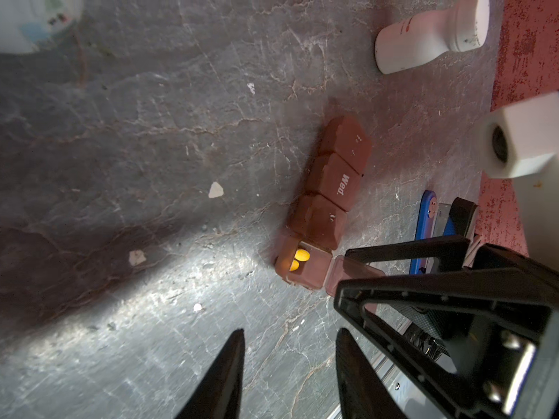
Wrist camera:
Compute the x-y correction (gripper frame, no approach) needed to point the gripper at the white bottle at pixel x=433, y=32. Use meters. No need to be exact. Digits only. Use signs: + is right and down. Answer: [+0.11, -0.12]
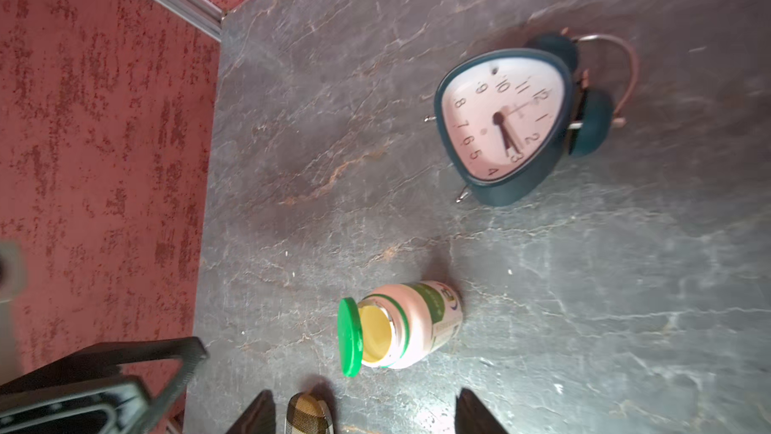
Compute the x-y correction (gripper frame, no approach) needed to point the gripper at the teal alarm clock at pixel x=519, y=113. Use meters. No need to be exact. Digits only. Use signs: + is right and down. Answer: [+0.10, -0.08]
